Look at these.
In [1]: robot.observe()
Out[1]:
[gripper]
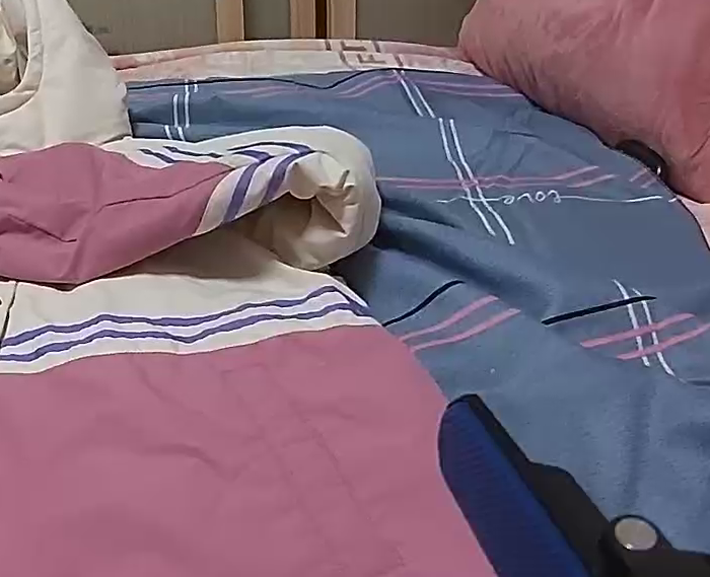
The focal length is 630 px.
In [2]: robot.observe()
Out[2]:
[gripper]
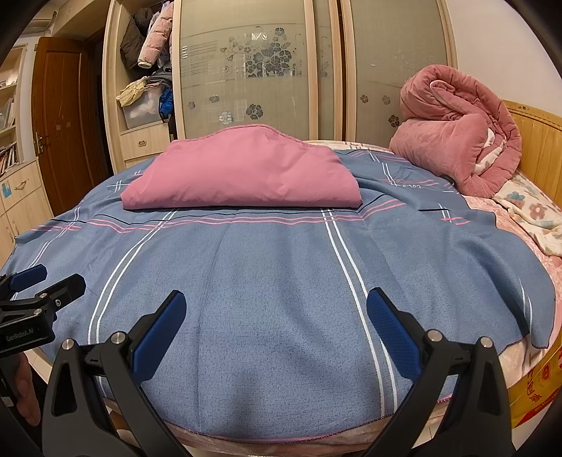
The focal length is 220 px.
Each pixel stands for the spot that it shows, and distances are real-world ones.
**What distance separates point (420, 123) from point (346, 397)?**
982 mm

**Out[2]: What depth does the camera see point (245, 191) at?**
401 mm

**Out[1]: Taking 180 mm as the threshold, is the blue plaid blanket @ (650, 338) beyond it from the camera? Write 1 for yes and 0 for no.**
1

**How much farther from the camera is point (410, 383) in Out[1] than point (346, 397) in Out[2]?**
184 mm

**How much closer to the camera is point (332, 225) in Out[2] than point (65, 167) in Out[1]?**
70 mm

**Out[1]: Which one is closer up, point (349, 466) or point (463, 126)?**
point (349, 466)

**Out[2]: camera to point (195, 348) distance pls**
173 mm

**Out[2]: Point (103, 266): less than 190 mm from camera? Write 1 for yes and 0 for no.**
0

